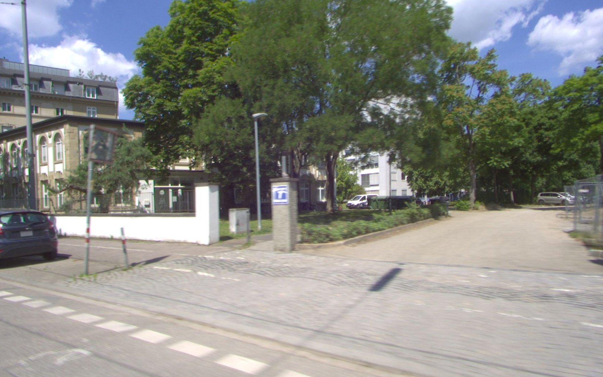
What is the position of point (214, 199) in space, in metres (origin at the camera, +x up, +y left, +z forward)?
(-0.35, 2.81, 11.43)

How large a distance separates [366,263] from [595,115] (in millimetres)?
27797

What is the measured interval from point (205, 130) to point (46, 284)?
42.2 ft

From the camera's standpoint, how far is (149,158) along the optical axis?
77.2 ft

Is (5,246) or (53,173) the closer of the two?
(5,246)

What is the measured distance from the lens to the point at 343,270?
292 inches

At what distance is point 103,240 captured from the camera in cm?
1365

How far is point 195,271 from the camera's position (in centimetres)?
752

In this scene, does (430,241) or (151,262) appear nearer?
(151,262)

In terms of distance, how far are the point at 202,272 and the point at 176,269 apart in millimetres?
823

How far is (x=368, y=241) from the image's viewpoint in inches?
461

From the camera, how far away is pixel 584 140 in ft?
91.8

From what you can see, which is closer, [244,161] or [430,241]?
[430,241]

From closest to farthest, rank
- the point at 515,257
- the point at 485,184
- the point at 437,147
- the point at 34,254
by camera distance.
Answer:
the point at 515,257 → the point at 34,254 → the point at 437,147 → the point at 485,184

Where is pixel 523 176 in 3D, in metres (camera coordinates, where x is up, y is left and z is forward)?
(1.34, -25.42, 41.46)

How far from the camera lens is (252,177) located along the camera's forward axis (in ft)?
65.9

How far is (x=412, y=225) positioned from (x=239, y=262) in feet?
35.8

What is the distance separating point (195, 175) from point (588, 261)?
27120 mm

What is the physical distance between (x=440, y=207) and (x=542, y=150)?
22.3 metres

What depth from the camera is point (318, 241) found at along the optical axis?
10007 mm

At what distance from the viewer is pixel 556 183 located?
50.7 m

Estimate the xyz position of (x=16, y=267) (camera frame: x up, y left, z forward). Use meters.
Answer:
(-1.88, 7.03, 8.55)

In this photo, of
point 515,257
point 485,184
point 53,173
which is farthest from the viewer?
point 485,184
